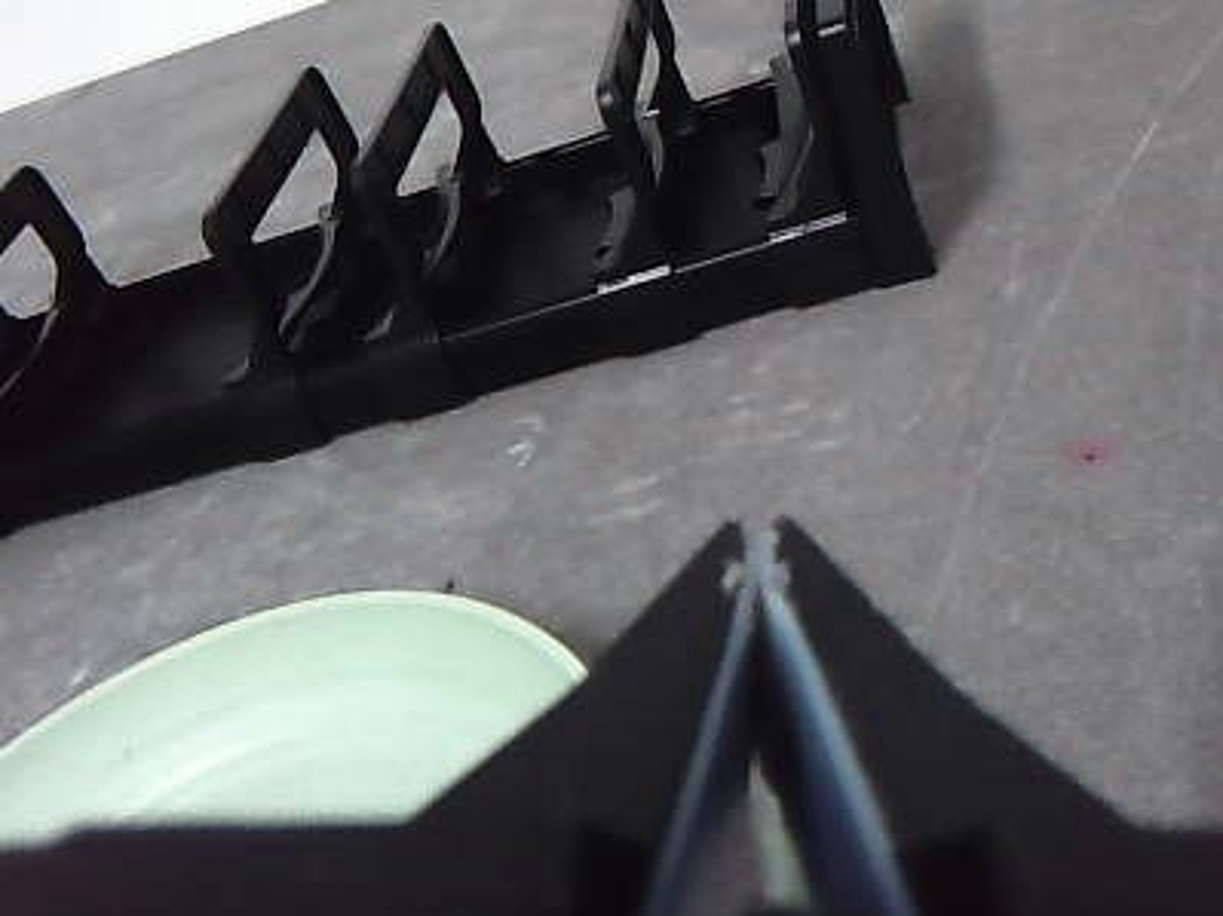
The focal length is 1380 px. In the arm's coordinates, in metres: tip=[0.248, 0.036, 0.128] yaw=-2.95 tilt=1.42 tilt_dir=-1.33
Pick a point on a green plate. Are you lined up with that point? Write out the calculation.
Green plate: pixel (219, 788)
Where the gripper would land, going straight down: below the picture
Offset right in the picture ≈ -0.164 m
Offset up in the picture ≈ 0.108 m
Picture right, in the arm's axes = (cos(yaw), sin(yaw)) = (cos(-2.95), sin(-2.95)) = (-0.982, -0.190)
Picture up, in the arm's axes = (-sin(yaw), cos(yaw)) = (0.190, -0.982)
Move = offset right × picture right + offset up × picture up = -0.164 × (-0.982, -0.190) + 0.108 × (0.190, -0.982) = (0.182, -0.075) m
Target = tip + move = (0.248, 0.036) + (0.182, -0.075) = (0.430, -0.039) m
Length of the move = √(0.182² + (-0.075)²) = 0.197 m
Lined up (within 0.02 m)? 0.197 ≥ 0.02, so no
